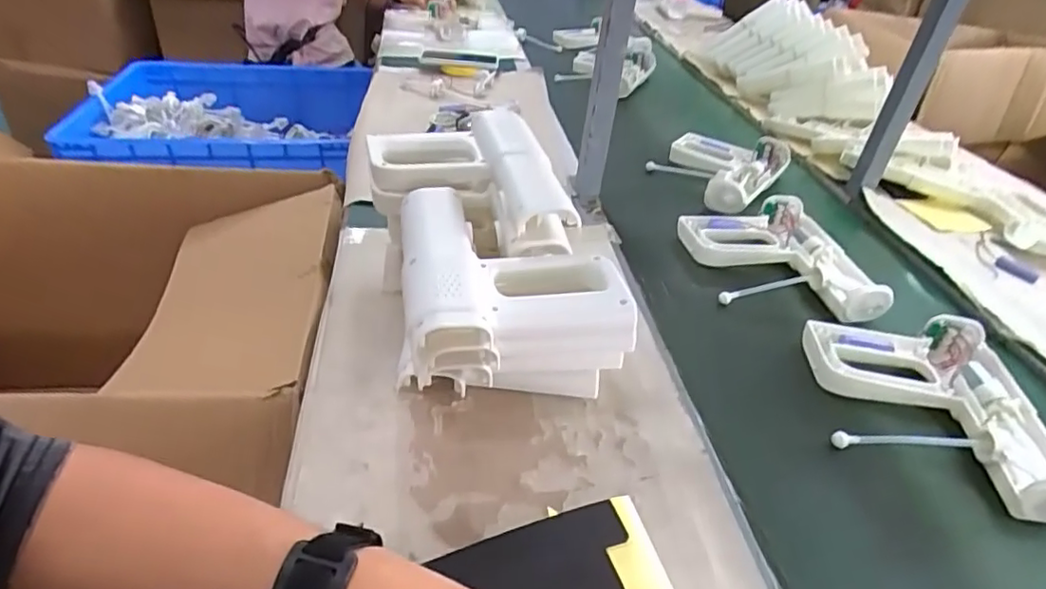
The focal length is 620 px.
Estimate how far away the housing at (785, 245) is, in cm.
75.1
